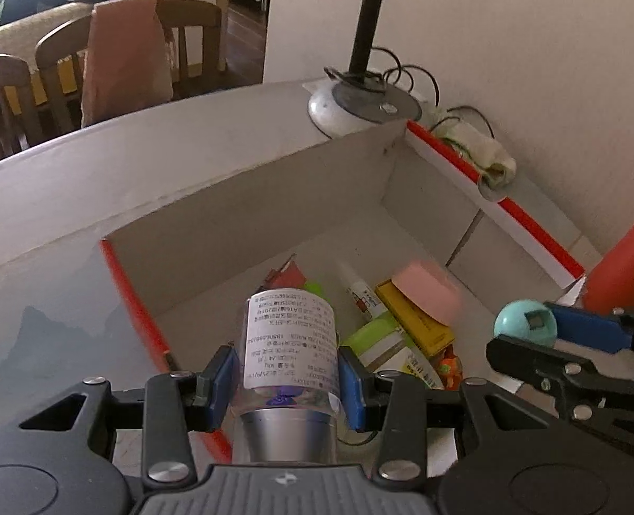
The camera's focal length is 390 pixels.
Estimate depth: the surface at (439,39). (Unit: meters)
~0.583 m

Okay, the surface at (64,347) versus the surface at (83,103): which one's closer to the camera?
the surface at (64,347)

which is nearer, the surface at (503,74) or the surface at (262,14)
the surface at (503,74)

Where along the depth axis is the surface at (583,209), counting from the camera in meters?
~0.497 m

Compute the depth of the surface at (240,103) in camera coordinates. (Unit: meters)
~0.499 m

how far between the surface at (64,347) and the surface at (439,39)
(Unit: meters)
~0.689 m

